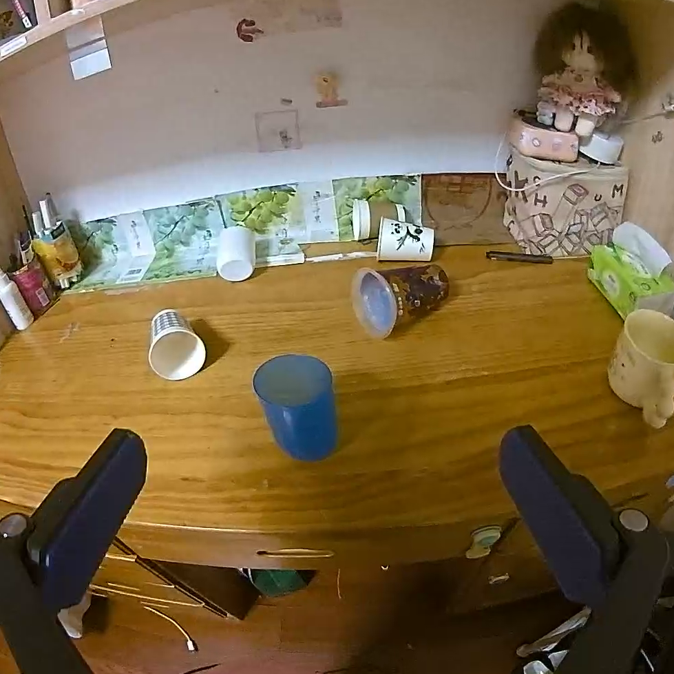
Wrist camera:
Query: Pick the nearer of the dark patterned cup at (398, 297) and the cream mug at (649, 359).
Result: The cream mug is nearer the lens.
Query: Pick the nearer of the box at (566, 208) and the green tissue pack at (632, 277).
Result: The green tissue pack is nearer the lens.
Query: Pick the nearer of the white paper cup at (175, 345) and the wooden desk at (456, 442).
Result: The wooden desk is nearer the lens.
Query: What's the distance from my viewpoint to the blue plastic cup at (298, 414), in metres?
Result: Estimated at 0.350 m.
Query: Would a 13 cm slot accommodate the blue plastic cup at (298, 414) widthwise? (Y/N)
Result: Y
